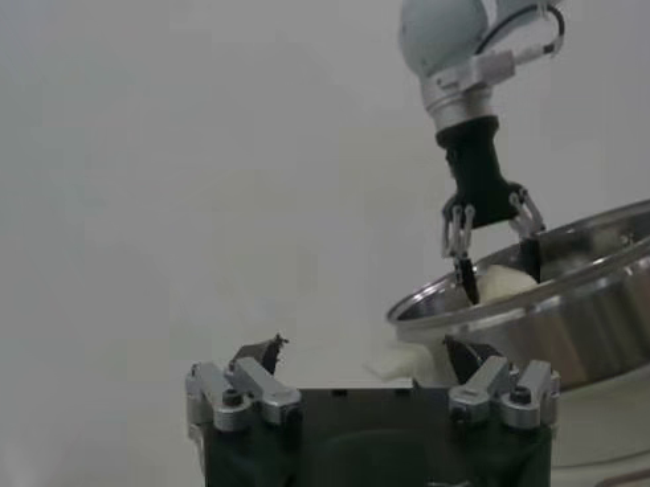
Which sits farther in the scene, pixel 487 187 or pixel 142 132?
pixel 142 132

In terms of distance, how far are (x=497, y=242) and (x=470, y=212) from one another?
1.281 feet

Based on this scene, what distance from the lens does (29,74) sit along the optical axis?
68.2 centimetres

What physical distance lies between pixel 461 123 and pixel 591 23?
66.5 centimetres

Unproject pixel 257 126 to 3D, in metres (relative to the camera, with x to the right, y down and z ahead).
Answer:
(-0.111, -0.194, 0.726)

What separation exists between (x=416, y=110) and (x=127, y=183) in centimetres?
49.8

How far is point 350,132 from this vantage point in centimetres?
74.7

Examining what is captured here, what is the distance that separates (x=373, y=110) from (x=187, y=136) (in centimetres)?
31.6

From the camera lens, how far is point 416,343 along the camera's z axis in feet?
1.13

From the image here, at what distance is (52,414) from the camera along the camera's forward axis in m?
0.68

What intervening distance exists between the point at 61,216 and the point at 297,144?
1.263 ft

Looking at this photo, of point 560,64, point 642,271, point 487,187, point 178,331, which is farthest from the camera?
point 560,64

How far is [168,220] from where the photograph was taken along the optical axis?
70.5 cm

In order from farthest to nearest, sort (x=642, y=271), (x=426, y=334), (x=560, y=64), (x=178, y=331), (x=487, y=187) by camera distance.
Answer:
1. (x=560, y=64)
2. (x=178, y=331)
3. (x=487, y=187)
4. (x=426, y=334)
5. (x=642, y=271)

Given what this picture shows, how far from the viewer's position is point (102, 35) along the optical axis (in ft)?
2.28

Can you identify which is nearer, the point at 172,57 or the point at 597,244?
the point at 597,244

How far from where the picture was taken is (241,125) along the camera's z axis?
2.371 ft

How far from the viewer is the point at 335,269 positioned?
73.4 centimetres

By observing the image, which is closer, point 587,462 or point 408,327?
point 587,462

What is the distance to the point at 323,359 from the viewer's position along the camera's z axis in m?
0.72

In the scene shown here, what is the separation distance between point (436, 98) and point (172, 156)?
45.7cm

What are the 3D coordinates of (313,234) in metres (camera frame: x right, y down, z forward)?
(-0.019, -0.014, 0.732)

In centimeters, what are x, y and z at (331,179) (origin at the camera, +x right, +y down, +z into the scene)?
(1.2, -10.9, 74.0)
